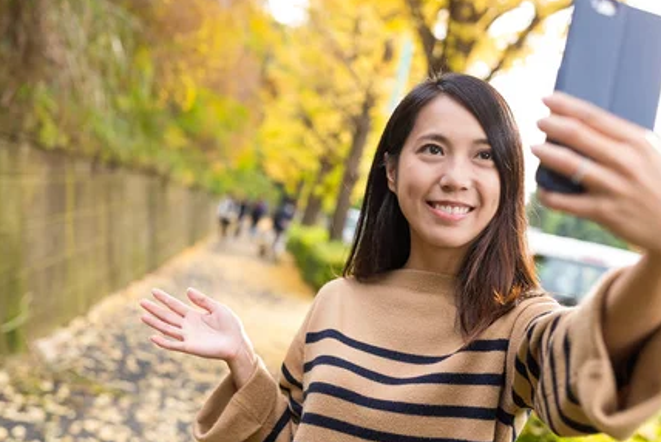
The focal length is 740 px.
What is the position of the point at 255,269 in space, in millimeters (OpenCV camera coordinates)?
(-1862, 1207, 18346)

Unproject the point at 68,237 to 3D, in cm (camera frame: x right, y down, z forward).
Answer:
(-271, 17, 756)

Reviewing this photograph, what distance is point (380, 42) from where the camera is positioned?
47.4 ft

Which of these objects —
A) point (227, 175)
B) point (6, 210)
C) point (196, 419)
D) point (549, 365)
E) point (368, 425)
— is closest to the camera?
point (549, 365)

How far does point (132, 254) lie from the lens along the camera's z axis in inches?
452

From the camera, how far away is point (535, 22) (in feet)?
22.1

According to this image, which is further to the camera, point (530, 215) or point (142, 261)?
point (142, 261)

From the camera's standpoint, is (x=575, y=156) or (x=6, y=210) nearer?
(x=575, y=156)

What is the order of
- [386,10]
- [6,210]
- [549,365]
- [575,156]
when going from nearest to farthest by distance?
[575,156] < [549,365] < [6,210] < [386,10]

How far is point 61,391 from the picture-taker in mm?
5431

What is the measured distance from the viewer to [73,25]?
5.14 metres

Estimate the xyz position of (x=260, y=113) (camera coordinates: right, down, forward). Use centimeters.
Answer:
(-198, -301, 2082)

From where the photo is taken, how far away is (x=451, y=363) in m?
1.40

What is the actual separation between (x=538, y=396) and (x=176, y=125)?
467 inches

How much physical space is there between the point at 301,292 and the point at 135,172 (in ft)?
17.7

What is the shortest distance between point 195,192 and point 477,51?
14.8 meters

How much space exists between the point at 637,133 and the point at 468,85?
0.63m

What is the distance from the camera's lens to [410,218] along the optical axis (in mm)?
1529

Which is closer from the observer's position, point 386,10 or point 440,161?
point 440,161

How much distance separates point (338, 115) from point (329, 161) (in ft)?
12.0

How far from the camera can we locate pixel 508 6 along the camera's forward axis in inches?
265

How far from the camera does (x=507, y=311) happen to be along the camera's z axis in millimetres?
1431

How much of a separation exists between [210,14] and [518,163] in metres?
7.66
